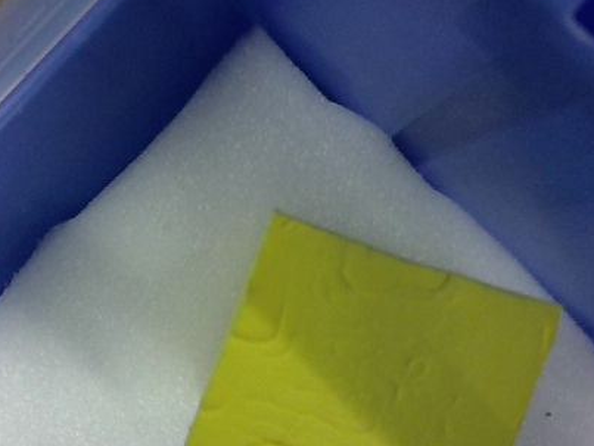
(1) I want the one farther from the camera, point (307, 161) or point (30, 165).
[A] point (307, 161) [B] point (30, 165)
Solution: A
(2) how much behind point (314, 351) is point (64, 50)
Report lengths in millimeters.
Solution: 22 mm
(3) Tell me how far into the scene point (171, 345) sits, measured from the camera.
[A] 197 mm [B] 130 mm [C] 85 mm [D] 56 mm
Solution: A
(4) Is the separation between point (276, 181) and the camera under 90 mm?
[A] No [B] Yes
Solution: A
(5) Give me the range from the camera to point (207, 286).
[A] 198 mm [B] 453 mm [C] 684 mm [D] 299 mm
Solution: A
